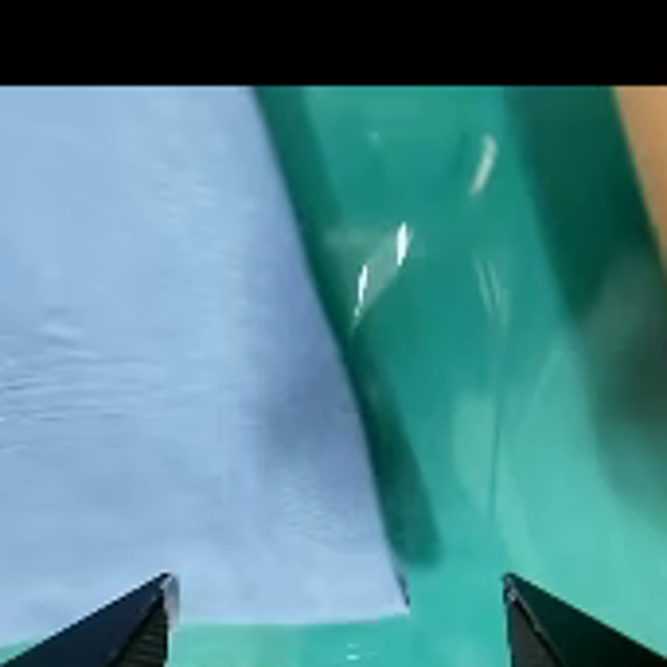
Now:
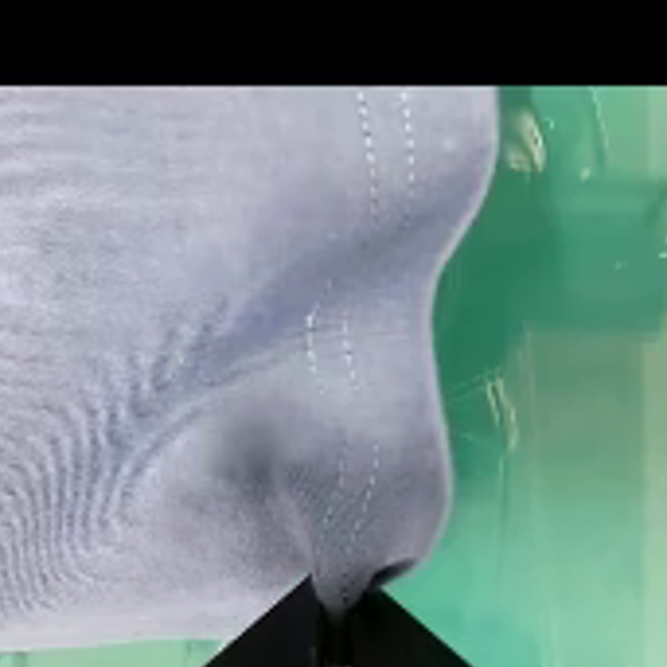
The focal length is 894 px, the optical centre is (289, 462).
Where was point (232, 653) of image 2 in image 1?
on the gripper
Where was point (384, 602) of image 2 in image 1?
on the gripper
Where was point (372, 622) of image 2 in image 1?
on the gripper
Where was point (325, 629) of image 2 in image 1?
on the gripper
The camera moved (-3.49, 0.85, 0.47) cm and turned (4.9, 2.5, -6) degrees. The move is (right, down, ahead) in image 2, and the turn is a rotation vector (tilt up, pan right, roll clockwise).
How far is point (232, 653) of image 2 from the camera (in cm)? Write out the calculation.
In image 1: it moves with the camera, so can't triangulate
Depth: about 12.9 cm
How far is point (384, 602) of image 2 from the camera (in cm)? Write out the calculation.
In image 1: it moves with the camera, so can't triangulate
Depth: about 15.1 cm
